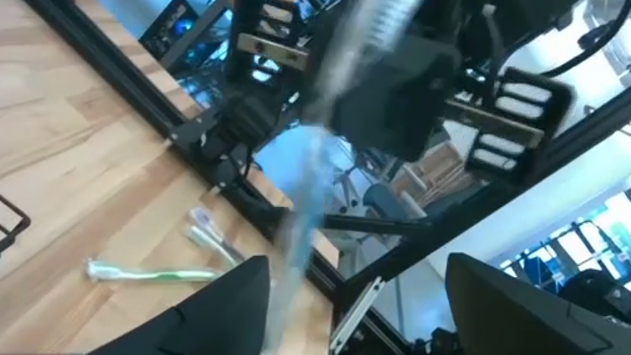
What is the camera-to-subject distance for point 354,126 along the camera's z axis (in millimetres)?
171

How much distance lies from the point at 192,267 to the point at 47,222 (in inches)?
7.02

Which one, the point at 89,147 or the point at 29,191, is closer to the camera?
the point at 29,191

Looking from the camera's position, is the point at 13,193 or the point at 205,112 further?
the point at 205,112

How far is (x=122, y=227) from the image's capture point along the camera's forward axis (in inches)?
19.17

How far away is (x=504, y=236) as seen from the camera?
4.56 meters

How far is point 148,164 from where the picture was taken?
599 millimetres

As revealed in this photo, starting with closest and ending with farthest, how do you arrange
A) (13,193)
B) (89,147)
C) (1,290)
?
(1,290) → (13,193) → (89,147)

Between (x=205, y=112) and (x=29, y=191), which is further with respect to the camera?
(x=205, y=112)

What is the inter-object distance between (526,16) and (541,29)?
0.044ft

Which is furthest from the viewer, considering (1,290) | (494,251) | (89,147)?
(494,251)

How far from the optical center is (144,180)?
0.57 metres

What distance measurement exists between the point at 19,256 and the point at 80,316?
78 millimetres

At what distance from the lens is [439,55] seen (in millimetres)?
184

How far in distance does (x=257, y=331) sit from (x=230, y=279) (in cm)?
1.5

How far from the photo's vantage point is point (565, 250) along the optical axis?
4.51 metres

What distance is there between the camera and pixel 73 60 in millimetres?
620

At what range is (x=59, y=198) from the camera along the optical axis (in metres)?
0.45

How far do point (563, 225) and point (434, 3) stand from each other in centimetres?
507.6

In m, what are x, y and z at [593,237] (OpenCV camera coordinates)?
(3.139, 0.678, 4.433)

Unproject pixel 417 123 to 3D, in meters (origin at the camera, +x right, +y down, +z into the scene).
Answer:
(0.049, -0.026, 0.194)

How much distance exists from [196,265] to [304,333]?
0.21 metres

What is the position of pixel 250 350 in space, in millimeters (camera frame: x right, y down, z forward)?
(-14, 37, 85)
